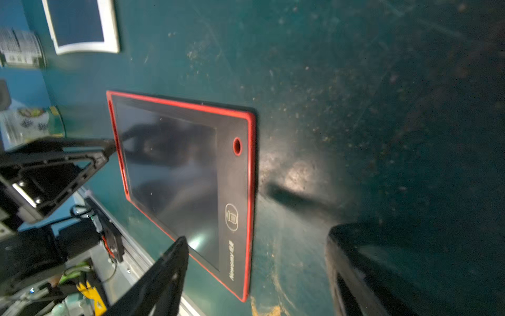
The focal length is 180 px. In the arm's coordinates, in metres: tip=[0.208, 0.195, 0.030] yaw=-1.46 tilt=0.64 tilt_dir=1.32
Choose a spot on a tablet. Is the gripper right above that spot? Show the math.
Tablet: at (185, 145)
Where the gripper would land: (274, 225)
Offset right in the picture ≈ -0.087 m
Offset up in the picture ≈ 0.038 m
Picture right, in the arm's axes = (cos(yaw), sin(yaw)) = (cos(-1.46), sin(-1.46)) = (0.111, -0.994)
Picture up, in the arm's axes = (-sin(yaw), cos(yaw)) = (0.994, 0.111)
Move = offset right × picture right + offset up × picture up = -0.087 × (0.111, -0.994) + 0.038 × (0.994, 0.111) = (0.028, 0.091) m
Target = tip + move = (0.208, 0.195) + (0.028, 0.091) = (0.236, 0.286) m
Distance to move = √(0.028² + 0.091²) = 0.095 m
Lined up (within 0.02 m)? 0.095 ≥ 0.02, so no
